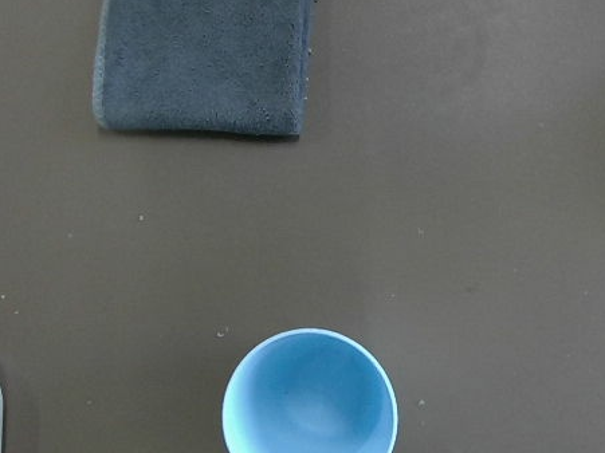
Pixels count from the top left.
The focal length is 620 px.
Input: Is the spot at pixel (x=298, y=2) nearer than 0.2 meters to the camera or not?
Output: No
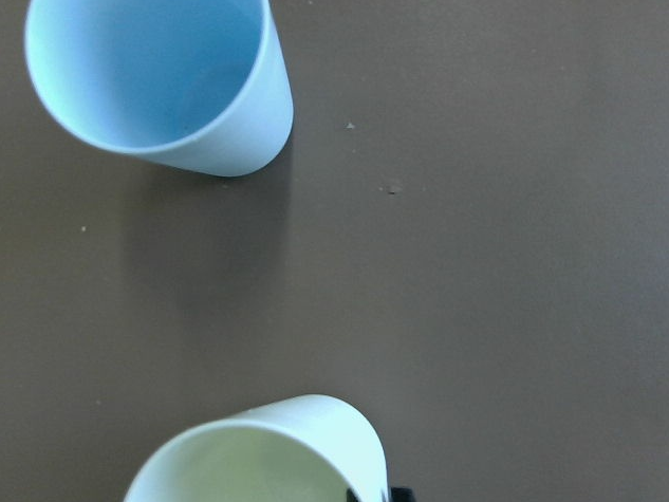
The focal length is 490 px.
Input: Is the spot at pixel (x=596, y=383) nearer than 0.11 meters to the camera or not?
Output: No
